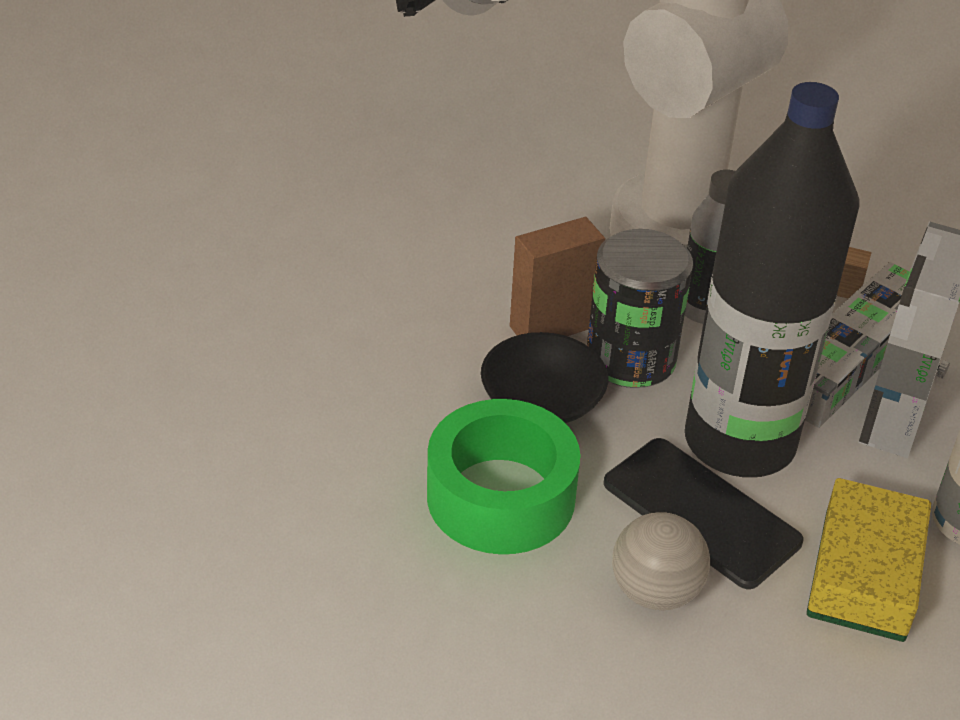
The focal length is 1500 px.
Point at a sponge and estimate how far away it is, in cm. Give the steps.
Position in the image: (870, 560)
Endpoints: (819, 549), (922, 570)
Apparent size = √((922 − 819)² + (570 − 549)²) = 105 px
Actual size ≈ 7.0 cm
Distance = focal length × actual size / apparent size = 1500 × 7.0 / 105 = 100.0 cm
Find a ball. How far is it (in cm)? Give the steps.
Position in the image: (661, 561)
Endpoints: (634, 521), (687, 601)
Apparent size = √((687 − 634)² + (601 − 521)²) = 96 px
Actual size ≈ 6.4 cm
Distance = focal length × actual size / apparent size = 1500 × 6.4 / 96 = 100.0 cm
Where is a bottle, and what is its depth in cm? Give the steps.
Position in the image: (772, 292)
Endpoints: (714, 263), (836, 294)
Apparent size = √((836 − 714)² + (294 − 263)²) = 126 px
Actual size ≈ 8.6 cm
Distance = focal length × actual size / apparent size = 1500 × 8.6 / 126 = 102.4 cm
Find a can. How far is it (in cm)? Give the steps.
Position in the image: (639, 305)
Endpoints: (623, 386), (650, 230)
Apparent size = √((650 − 623)² + (386 − 230)²) = 158 px
Actual size ≈ 12.6 cm
Distance = focal length × actual size / apparent size = 1500 × 12.6 / 158 = 119.6 cm
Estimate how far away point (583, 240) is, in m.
1.19
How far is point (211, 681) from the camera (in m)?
0.99
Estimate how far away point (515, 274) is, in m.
1.21
